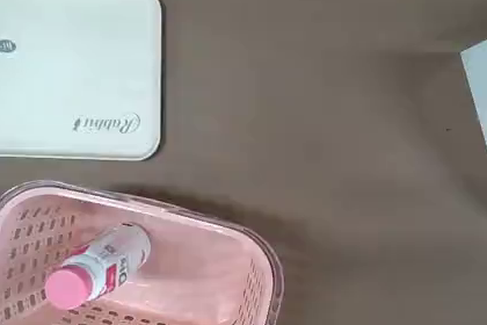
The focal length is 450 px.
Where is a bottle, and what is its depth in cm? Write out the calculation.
Position in the image: (102, 265)
Opposite edges: (84, 246), (112, 289)
Size in pixels = √((112 − 84)² + (289 − 246)²) = 51 px
Actual size ≈ 5.2 cm
Distance = focal length × actual size / size in pixels = 450 × 5.2 / 51 = 45.9 cm
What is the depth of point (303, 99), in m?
0.595
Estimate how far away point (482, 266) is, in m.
0.631
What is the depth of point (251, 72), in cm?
58.8
